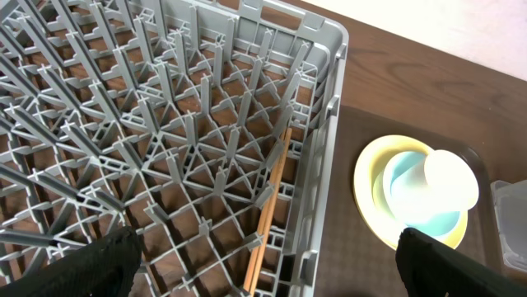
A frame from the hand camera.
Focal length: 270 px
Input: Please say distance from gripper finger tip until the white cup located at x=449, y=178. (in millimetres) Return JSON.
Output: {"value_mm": 321}
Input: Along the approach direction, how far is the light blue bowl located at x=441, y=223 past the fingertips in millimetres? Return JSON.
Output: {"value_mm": 200}
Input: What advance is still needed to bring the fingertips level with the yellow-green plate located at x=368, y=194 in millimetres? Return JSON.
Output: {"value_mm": 246}
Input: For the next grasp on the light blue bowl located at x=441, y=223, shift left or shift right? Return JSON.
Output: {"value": "right"}
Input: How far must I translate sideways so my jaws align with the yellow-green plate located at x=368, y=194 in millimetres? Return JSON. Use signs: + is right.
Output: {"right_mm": 148}
